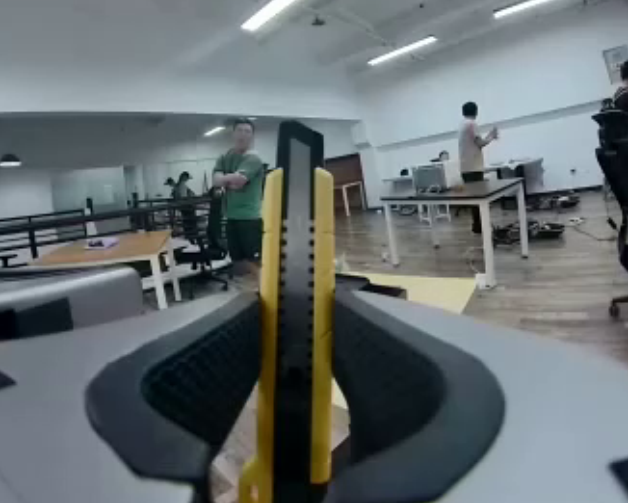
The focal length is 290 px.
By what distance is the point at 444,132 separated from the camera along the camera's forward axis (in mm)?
5011

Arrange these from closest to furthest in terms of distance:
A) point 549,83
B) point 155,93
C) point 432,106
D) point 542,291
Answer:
1. point 542,291
2. point 155,93
3. point 549,83
4. point 432,106

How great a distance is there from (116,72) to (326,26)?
3.144 metres

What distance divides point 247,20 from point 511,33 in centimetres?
452.9

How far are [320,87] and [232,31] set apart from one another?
2.087m

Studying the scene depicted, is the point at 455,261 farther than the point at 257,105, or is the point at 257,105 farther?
the point at 257,105

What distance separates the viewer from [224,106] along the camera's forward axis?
139.82 inches

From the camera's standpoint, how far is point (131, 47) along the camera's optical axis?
2467 mm

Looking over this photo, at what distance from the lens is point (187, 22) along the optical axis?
2834 millimetres

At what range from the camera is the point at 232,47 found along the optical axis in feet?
11.226

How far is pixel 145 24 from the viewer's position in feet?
8.137

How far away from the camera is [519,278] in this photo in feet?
7.241

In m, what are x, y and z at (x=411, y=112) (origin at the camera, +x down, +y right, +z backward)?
(-2.678, 2.024, -5.271)

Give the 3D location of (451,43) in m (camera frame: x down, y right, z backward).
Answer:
(-3.441, 2.537, -3.974)

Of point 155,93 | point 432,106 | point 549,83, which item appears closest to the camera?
point 155,93

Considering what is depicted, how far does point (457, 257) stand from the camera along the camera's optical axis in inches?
117.64

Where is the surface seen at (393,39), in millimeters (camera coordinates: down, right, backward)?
(-3344, 1396, -3829)

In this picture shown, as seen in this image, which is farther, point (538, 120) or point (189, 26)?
point (538, 120)

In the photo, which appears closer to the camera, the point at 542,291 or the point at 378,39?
the point at 542,291

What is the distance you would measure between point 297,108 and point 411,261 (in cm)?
316.7

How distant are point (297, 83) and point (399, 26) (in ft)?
6.627

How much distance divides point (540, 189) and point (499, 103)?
5.415 ft

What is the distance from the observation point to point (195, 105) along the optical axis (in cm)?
322.8
